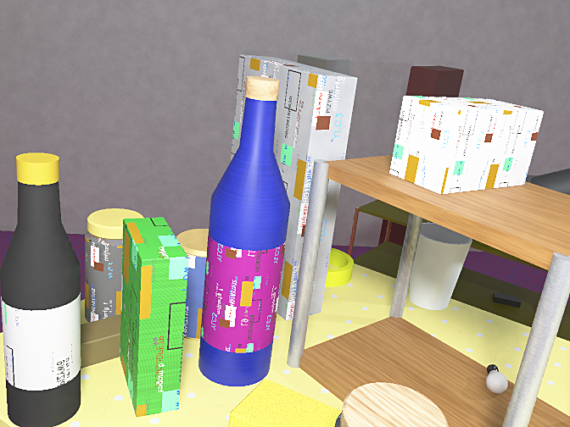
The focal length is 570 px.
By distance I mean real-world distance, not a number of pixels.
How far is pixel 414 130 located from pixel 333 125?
0.155 meters

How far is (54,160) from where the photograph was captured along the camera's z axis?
0.438 metres

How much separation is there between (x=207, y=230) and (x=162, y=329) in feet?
0.622

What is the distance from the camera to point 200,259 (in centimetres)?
60.4

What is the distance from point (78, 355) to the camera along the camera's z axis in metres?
0.497

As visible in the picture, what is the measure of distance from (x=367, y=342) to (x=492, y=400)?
14.6 centimetres

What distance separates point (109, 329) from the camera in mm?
593

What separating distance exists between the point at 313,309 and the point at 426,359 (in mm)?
158

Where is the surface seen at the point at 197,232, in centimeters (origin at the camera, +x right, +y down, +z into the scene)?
(-10.0, 2.2, 65.3)

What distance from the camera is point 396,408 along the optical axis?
0.382 meters

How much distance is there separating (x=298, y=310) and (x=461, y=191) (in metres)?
0.208

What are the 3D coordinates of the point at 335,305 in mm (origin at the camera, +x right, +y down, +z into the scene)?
(68, 123, 757)

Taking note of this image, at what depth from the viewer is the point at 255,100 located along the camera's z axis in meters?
0.500

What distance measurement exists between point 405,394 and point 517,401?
8.5 centimetres

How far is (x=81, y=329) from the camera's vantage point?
1.926 ft

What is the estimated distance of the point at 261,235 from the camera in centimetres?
51.9

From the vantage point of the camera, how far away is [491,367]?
602mm

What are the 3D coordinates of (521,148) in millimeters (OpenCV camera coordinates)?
(222, -61, 525)
